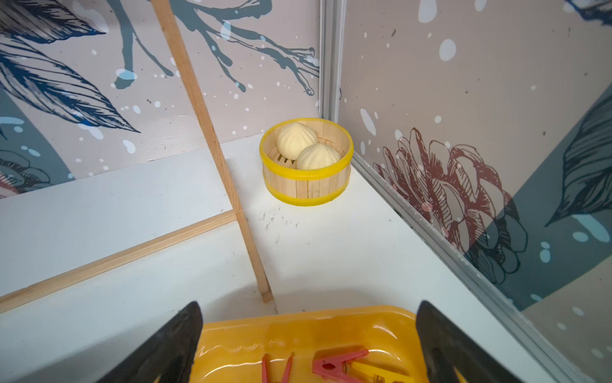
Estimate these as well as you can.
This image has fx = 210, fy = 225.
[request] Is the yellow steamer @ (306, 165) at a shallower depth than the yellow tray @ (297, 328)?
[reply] No
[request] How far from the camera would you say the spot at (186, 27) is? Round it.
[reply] 0.40 meters
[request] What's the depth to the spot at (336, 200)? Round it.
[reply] 0.36 meters
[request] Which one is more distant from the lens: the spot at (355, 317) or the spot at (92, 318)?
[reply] The spot at (92, 318)
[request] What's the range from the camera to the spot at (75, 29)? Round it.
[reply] 0.34 meters
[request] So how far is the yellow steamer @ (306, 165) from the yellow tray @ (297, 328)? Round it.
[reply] 0.21 meters
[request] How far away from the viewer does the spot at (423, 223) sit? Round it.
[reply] 0.38 meters
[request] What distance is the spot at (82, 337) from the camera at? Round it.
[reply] 0.23 meters
